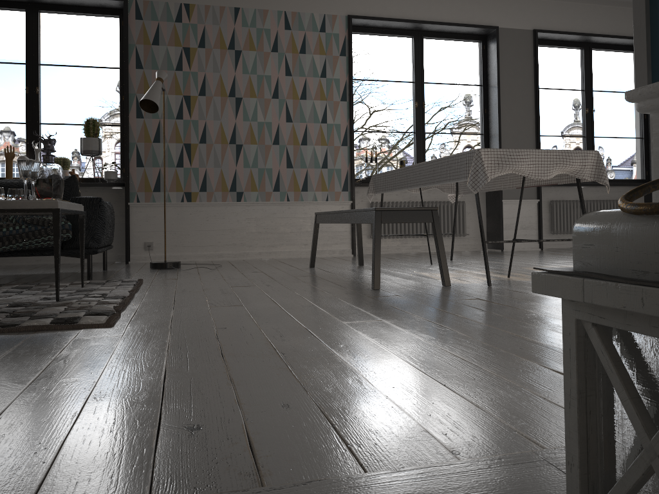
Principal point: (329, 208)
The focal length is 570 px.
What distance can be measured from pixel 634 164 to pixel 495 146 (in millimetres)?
43451

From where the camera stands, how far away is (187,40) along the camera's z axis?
5788 mm

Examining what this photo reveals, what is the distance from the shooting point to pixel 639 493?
576mm

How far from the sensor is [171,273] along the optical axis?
4.37 metres

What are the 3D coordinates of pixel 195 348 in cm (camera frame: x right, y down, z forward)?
(-41, 43, 176)

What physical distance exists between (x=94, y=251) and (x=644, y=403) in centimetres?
390

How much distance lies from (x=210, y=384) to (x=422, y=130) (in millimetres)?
5593

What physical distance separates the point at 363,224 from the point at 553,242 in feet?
8.18

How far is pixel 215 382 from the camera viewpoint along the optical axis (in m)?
1.38

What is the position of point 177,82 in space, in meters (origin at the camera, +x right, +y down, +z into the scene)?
(-1.53, -1.28, 5.75)

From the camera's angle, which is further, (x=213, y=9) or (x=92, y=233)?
(x=213, y=9)

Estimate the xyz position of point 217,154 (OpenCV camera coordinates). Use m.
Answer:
(-1.14, -0.55, 5.84)

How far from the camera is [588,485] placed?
628 mm

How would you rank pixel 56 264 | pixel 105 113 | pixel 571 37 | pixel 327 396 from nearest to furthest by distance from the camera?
pixel 327 396 → pixel 56 264 → pixel 571 37 → pixel 105 113

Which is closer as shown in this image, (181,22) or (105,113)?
(181,22)

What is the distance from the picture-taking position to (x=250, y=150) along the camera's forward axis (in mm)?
5921

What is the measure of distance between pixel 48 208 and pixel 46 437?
1916 millimetres

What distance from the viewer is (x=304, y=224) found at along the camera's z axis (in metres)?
6.03

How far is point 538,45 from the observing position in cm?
705

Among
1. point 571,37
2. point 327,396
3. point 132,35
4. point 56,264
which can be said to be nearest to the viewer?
point 327,396

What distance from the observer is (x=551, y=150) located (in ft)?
11.0

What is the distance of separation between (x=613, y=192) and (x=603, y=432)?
7530 mm
